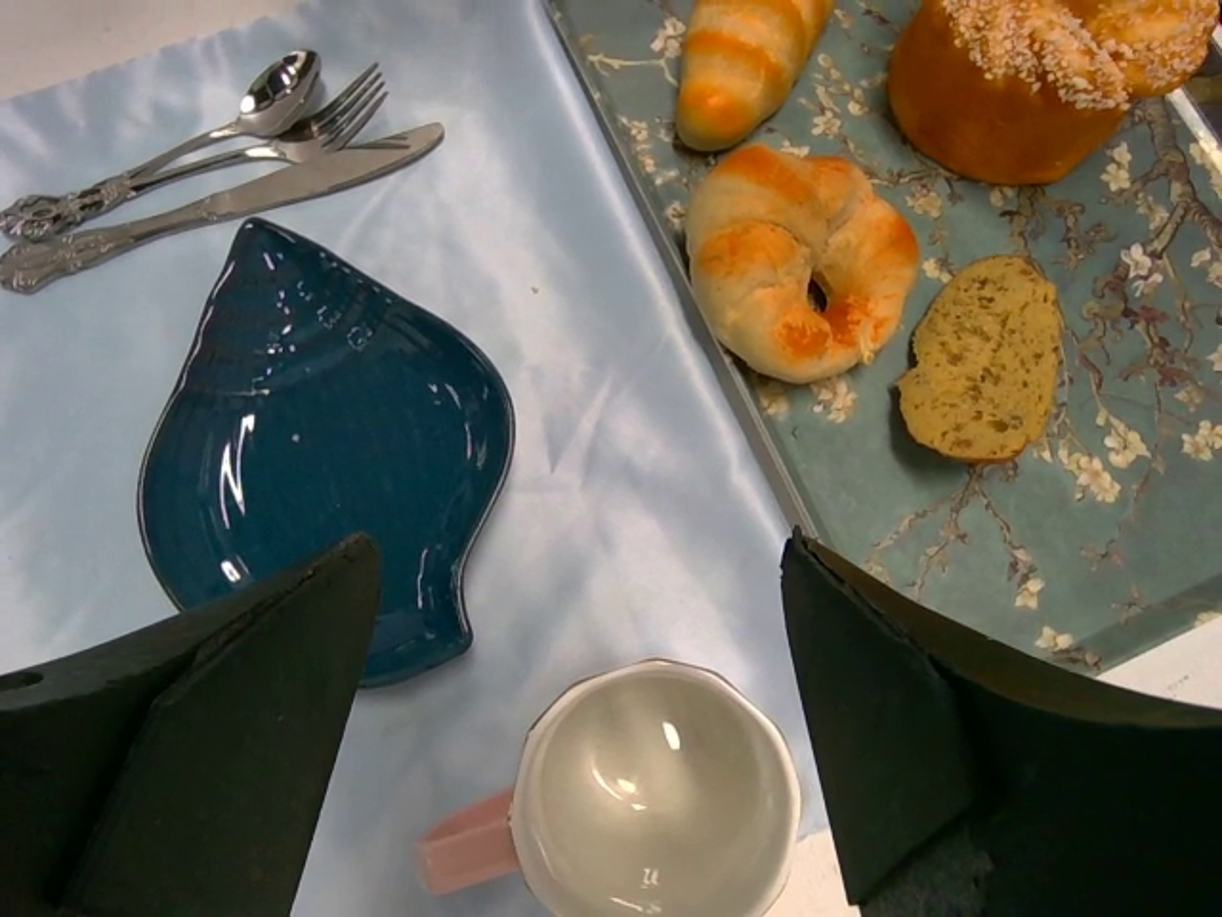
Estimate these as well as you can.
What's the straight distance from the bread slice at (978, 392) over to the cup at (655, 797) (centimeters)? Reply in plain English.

The distance is about 21.9 centimetres.

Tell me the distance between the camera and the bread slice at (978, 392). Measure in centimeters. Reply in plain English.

It's about 31.9 centimetres away.

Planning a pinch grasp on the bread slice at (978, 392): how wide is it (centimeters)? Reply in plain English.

Just about 6.4 centimetres.

